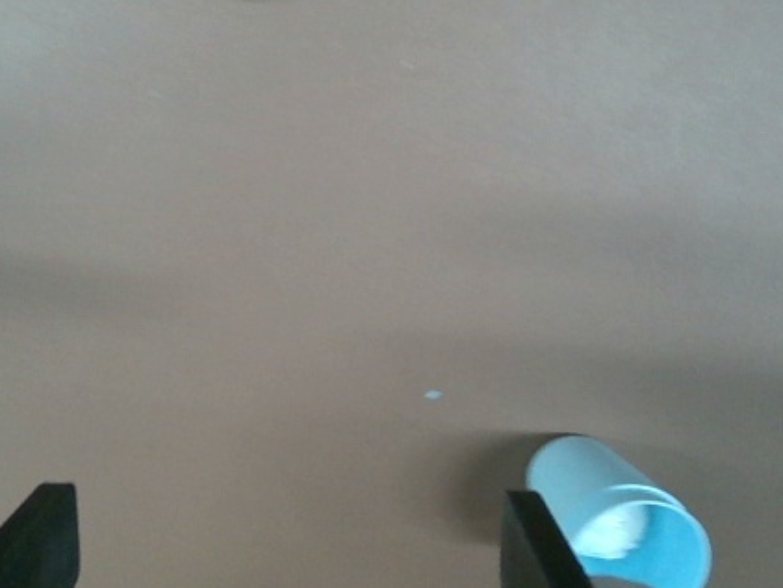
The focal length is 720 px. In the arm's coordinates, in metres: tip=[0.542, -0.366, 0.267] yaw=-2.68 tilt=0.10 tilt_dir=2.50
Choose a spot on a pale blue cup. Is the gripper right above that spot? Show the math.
Pale blue cup: pixel (629, 531)
Spot straight below the gripper: (298, 280)
Offset right in the image ≈ 0.193 m
Offset up in the image ≈ -0.149 m
Image right, in the arm's axes = (cos(yaw), sin(yaw)) = (cos(-2.68), sin(-2.68)) = (-0.895, -0.445)
Image up, in the arm's axes = (-sin(yaw), cos(yaw)) = (0.445, -0.895)
Move = offset right · image right + offset up · image up = 0.193 · (-0.895, -0.445) + (-0.149) · (0.445, -0.895) = (-0.239, 0.047) m
New position = tip + move = (0.542, -0.366) + (-0.239, 0.047) = (0.303, -0.319) m
Length of the move = √((-0.239)² + 0.047²) = 0.244 m
Lined up (within 0.02 m)? 0.244 ≥ 0.02, so no
